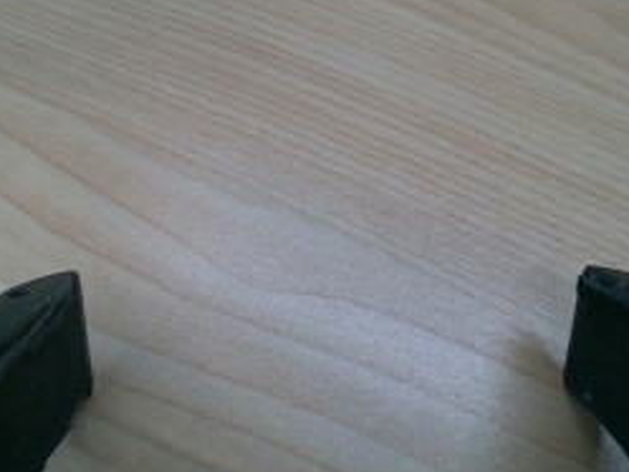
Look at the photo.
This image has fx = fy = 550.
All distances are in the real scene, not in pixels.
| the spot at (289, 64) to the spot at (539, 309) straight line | 8.1 cm |
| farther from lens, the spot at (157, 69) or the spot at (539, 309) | the spot at (157, 69) |
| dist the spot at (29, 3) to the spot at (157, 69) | 4.4 cm |
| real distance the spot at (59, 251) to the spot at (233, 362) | 4.3 cm |
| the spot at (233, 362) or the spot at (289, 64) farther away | the spot at (289, 64) |
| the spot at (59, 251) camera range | 10.8 cm |
